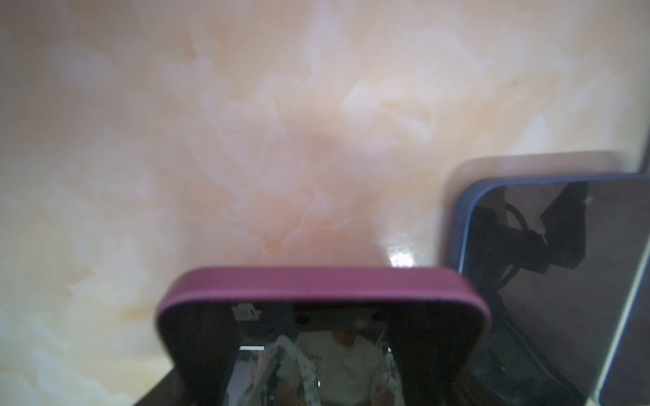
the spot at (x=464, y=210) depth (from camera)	7.4 centimetres
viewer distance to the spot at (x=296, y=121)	6.7 centimetres
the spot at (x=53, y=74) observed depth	6.2 centimetres
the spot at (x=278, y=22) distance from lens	6.1 centimetres
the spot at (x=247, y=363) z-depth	6.7 centimetres
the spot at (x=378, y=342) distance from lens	6.7 centimetres
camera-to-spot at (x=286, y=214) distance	7.5 centimetres
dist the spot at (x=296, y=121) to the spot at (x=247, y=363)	6.9 centimetres
